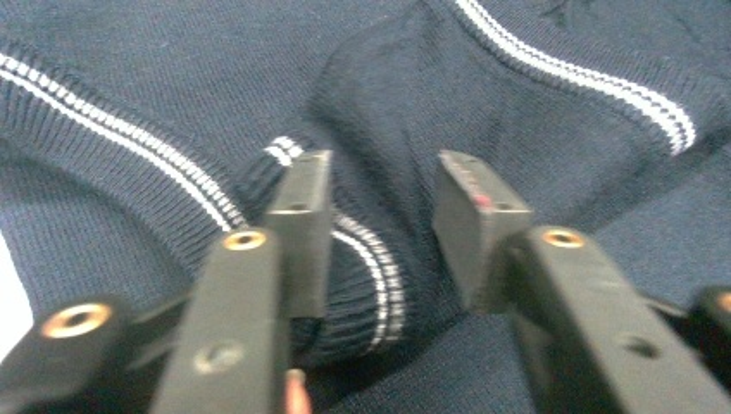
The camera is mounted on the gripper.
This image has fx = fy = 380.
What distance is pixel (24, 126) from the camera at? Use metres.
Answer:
0.114
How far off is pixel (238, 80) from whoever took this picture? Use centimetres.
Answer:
13.8
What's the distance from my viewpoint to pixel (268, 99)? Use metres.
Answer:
0.136
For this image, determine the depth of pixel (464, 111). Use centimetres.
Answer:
14.0
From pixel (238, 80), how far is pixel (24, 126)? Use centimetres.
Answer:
6.6
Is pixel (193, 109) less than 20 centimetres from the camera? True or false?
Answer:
true
